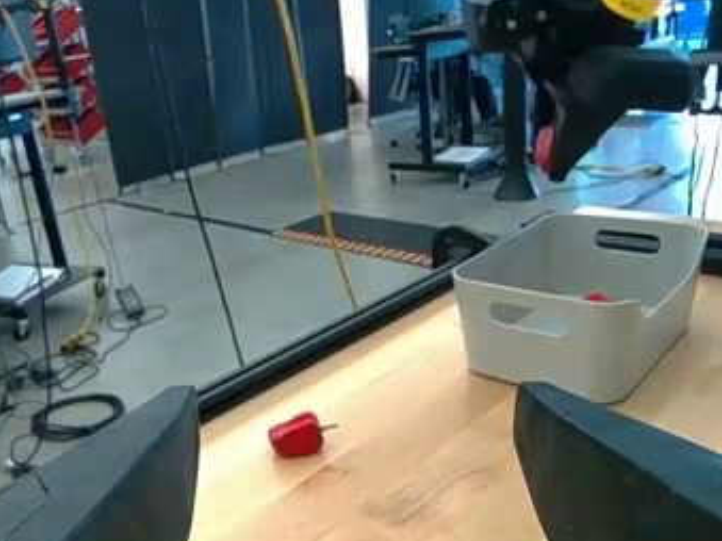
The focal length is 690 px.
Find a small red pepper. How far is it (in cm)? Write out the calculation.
Pixel: (299, 433)
Opposite edges: (275, 448), (324, 426)
Size in the image = sqrt((324 - 275)**2 + (448 - 426)**2) = 54 px
Real size ~ 3.7 cm
Distance = focal length * real size / size in the image = 690 * 3.7 / 54 = 47.3 cm
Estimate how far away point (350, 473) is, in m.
0.454
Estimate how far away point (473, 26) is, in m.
0.443
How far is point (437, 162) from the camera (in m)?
4.846
